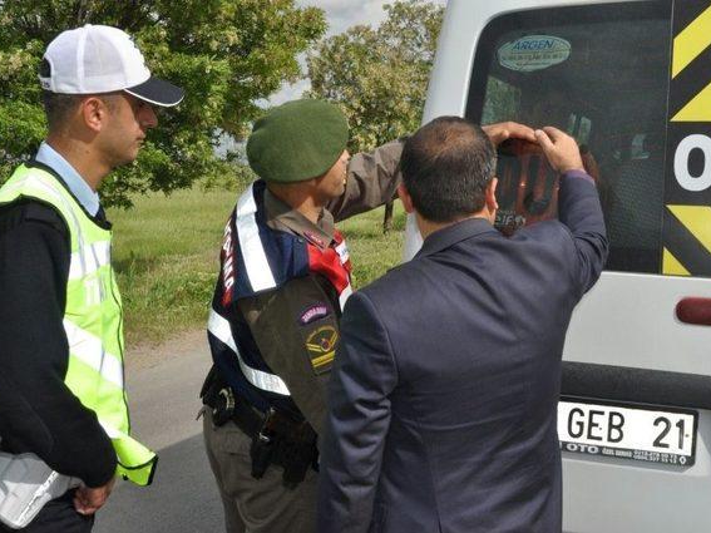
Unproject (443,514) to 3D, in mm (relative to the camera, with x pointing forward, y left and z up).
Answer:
(1869, -179, -506)

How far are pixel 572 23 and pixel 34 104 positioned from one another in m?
8.51

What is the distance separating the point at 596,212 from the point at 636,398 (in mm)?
675

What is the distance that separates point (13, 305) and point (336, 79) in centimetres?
2045

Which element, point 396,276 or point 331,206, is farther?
point 331,206

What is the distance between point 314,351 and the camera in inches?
86.4

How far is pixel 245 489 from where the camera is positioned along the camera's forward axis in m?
2.49

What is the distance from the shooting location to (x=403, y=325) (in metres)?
1.79

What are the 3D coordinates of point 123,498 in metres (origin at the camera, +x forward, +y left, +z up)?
(4.82, 1.22, -1.22)

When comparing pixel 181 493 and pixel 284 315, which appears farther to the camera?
pixel 181 493

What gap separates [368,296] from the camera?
1.82 metres

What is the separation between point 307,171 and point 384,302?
620mm

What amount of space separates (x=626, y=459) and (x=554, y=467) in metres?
0.71

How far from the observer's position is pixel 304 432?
241cm

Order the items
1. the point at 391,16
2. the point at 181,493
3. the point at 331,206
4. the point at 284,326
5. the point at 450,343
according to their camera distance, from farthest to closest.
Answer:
1. the point at 391,16
2. the point at 181,493
3. the point at 331,206
4. the point at 284,326
5. the point at 450,343

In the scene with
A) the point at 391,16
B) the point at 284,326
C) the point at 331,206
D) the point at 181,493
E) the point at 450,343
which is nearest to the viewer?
the point at 450,343

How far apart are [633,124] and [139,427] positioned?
13.9 ft

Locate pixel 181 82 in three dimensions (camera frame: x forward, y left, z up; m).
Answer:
(10.73, 2.04, 2.15)

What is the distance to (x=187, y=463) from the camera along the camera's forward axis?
5.29 meters

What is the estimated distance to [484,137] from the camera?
76.3 inches

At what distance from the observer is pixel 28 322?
1911mm

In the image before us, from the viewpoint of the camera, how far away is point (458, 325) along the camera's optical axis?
182cm

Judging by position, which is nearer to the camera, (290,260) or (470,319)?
(470,319)
